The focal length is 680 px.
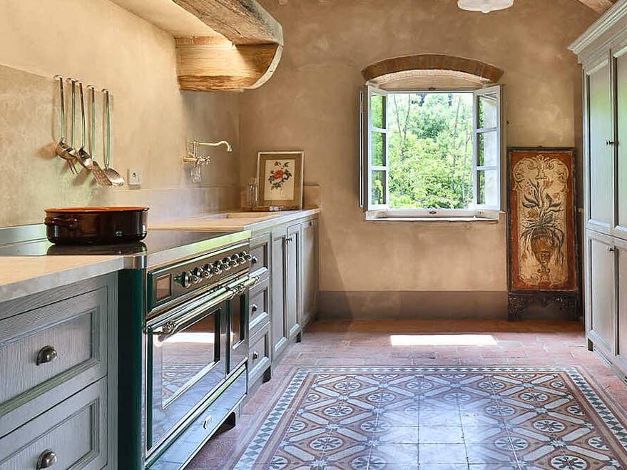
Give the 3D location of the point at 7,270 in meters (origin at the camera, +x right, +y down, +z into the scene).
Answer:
(-0.75, 0.08, 1.80)

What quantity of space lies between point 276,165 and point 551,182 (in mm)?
2388

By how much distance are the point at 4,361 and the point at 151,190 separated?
2.56 meters

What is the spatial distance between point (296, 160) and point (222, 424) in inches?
122

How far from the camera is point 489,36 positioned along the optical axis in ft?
18.6

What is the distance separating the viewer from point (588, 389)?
12.2ft

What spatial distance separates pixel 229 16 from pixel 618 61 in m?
2.17

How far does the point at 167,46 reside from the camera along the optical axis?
4.22 meters

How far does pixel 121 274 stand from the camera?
2.20 m

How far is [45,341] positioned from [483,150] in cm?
471

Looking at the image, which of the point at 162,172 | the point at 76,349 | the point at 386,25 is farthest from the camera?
the point at 386,25

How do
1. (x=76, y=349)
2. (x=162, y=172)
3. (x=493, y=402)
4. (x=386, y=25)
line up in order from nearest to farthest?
(x=76, y=349)
(x=493, y=402)
(x=162, y=172)
(x=386, y=25)

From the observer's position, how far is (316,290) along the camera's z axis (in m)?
5.98

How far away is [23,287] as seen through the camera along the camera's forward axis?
5.30 ft

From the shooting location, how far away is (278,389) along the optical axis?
3956mm

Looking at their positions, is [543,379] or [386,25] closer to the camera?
[543,379]

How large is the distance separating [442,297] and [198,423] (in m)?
3.51

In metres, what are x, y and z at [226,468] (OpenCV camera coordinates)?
(-0.34, 0.95, 2.90)

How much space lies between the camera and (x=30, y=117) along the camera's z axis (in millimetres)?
2903

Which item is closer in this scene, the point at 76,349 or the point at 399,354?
the point at 76,349

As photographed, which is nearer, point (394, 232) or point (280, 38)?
point (280, 38)

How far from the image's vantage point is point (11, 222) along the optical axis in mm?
2794

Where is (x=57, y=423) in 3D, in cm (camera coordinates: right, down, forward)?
(-65, 48, 187)
